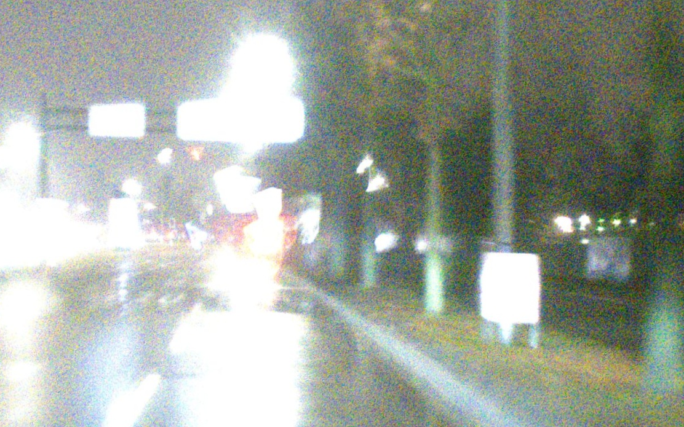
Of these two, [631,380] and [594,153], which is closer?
[631,380]

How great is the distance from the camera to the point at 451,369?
423 inches

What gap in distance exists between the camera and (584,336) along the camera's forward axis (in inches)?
586

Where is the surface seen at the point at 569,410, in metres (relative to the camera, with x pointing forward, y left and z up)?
(8.05, -1.81, -1.51)

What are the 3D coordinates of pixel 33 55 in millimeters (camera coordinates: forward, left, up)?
(40906, 12894, 6315)

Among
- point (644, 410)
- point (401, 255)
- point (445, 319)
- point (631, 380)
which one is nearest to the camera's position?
point (644, 410)

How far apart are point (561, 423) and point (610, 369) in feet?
12.0

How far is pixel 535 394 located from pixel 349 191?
34426 millimetres

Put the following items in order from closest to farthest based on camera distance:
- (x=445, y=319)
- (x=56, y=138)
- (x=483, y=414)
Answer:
(x=483, y=414)
(x=445, y=319)
(x=56, y=138)

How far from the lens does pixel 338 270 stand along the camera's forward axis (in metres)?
38.0

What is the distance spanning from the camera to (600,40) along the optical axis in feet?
58.3

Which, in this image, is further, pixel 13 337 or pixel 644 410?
pixel 13 337

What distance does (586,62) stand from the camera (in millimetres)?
18098

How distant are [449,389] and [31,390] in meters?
4.12

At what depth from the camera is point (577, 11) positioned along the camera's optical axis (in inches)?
663

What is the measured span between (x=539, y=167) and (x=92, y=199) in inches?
743

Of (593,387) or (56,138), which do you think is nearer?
(593,387)

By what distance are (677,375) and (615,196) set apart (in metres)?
30.7

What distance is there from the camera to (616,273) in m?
38.7

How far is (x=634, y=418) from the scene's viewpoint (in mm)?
7814

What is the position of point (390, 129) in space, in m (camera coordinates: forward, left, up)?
(26.90, -1.30, 2.16)

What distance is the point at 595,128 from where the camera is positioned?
39876mm

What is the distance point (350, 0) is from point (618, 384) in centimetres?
1163
